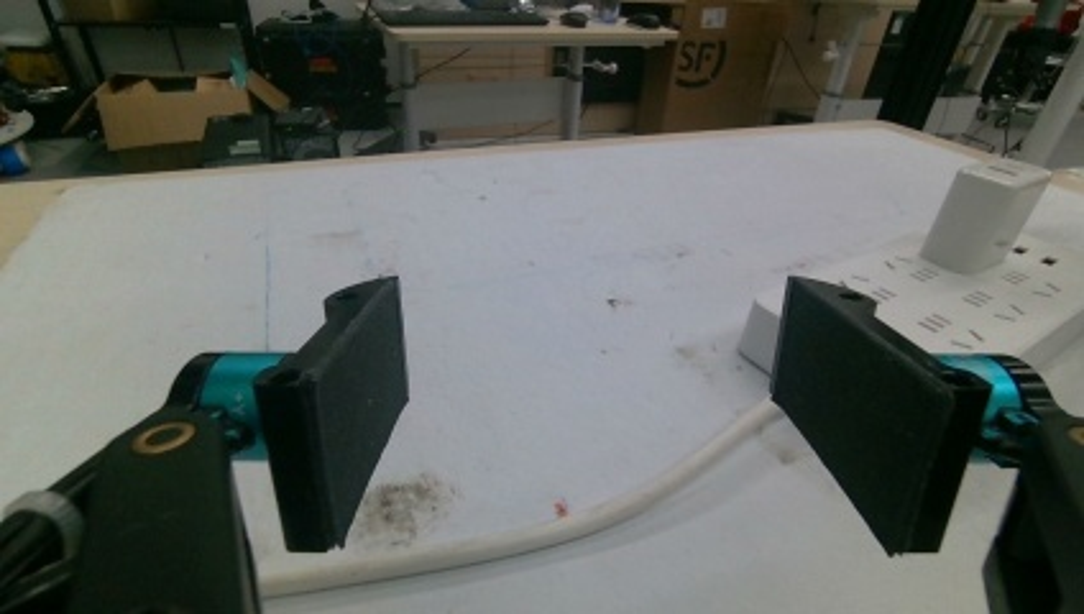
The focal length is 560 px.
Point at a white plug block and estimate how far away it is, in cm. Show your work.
Location: (995, 190)
Opposite edges: (957, 269), (1012, 159)
Apparent size = √((1012 - 957)² + (269 - 159)²) = 123 px
Actual size ≈ 6.2 cm
Distance = focal length × actual size / apparent size = 560 × 6.2 / 123 = 28.2 cm
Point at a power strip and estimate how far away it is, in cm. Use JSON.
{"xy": [1006, 310], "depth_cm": 25.5}
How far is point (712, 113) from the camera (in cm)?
264.2
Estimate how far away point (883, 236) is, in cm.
38.8
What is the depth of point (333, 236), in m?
0.34
